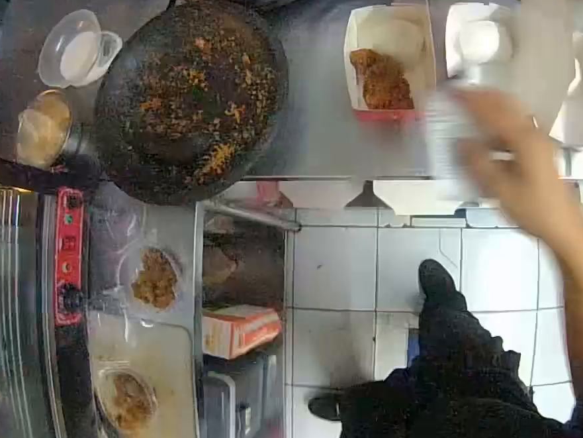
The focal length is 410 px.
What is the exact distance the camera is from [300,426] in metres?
1.375

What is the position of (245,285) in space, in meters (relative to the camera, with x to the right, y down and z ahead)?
(-0.157, 0.224, 1.363)

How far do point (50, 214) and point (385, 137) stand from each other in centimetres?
66.7

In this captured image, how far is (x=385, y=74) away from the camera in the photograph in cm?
55.7

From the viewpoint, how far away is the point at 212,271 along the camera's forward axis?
1.326 meters

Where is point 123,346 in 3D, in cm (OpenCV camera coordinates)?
(-30.3, 22.8, 66.0)

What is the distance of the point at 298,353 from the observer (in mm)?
1422

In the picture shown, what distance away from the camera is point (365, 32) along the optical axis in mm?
593

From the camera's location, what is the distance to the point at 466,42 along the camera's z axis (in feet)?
1.825

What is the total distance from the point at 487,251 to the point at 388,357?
51.6cm

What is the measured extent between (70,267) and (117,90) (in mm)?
311

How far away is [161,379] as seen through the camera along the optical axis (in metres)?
0.630

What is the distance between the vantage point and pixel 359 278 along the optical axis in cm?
139.9

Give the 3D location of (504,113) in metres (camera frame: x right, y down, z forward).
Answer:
(0.169, -0.084, 0.286)

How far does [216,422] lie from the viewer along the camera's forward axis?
0.966 meters
